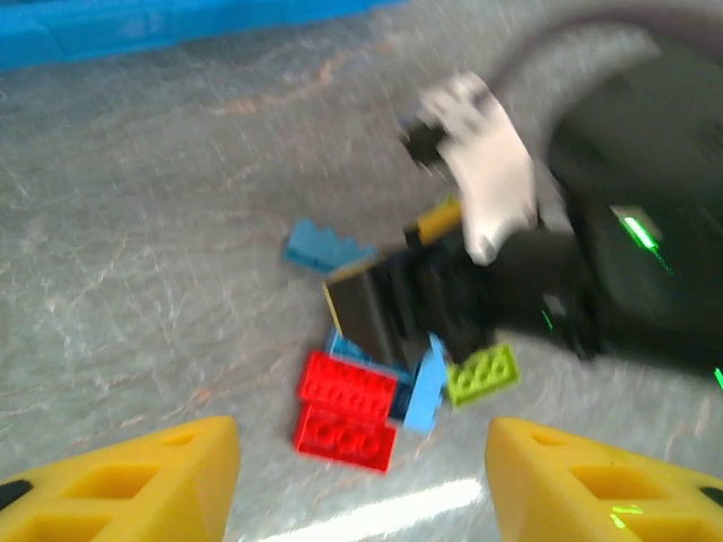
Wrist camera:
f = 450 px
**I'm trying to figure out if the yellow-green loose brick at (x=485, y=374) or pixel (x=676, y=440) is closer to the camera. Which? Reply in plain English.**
Between the yellow-green loose brick at (x=485, y=374) and pixel (x=676, y=440), the one more in the foreground is the yellow-green loose brick at (x=485, y=374).

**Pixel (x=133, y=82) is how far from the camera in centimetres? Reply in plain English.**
The estimated depth of pixel (x=133, y=82) from the camera is 31.0 cm.

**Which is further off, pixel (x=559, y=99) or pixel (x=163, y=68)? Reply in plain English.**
Of pixel (x=559, y=99) and pixel (x=163, y=68), the one sitting further away is pixel (x=559, y=99).

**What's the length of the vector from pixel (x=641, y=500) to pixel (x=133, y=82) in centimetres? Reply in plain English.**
Pixel (x=641, y=500) and pixel (x=133, y=82) are 35.8 cm apart.

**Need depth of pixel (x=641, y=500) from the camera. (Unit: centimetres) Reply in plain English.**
The camera depth at pixel (x=641, y=500) is 6.0 cm.

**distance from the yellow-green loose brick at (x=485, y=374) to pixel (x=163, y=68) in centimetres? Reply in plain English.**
Taking depth into account, the yellow-green loose brick at (x=485, y=374) and pixel (x=163, y=68) are 33.1 cm apart.

